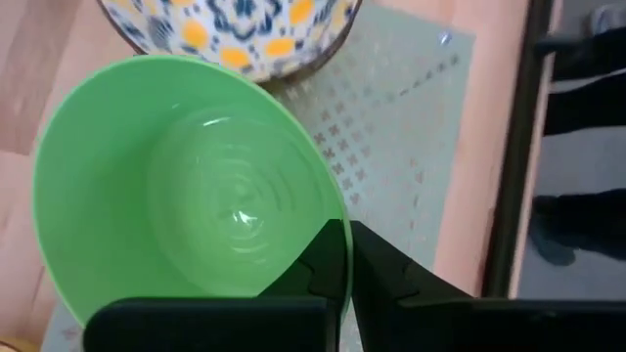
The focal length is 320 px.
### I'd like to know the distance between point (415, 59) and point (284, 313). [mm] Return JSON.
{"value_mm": 224}

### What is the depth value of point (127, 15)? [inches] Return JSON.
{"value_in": 5.7}

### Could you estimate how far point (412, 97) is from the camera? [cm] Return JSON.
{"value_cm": 22.1}

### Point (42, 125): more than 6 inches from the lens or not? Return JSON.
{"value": true}

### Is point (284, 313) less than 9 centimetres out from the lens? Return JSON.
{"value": true}

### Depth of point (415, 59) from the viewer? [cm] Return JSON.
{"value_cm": 22.3}

